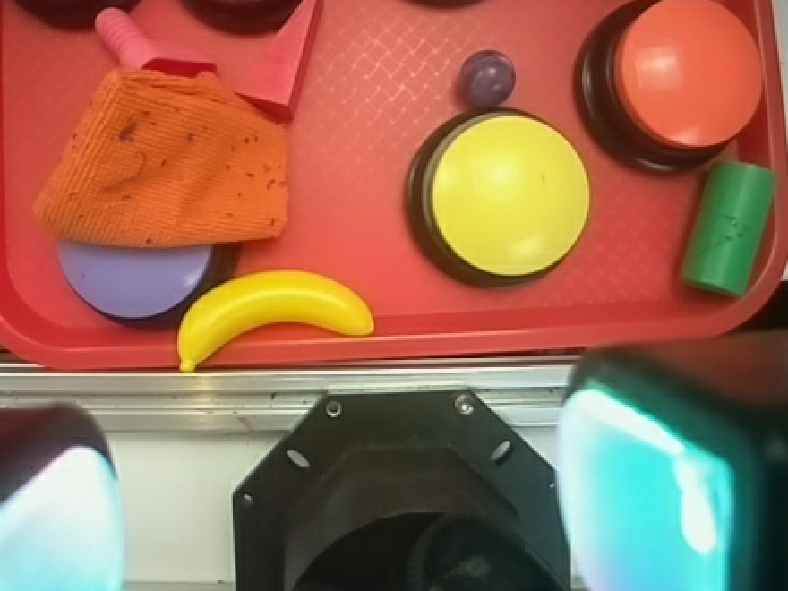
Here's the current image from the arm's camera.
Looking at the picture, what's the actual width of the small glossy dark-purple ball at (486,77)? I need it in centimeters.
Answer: 2.6 centimeters
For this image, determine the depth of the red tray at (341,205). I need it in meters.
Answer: 0.290 meters
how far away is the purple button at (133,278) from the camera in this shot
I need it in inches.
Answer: 10.2 inches
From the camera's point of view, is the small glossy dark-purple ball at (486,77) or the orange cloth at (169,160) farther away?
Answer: the small glossy dark-purple ball
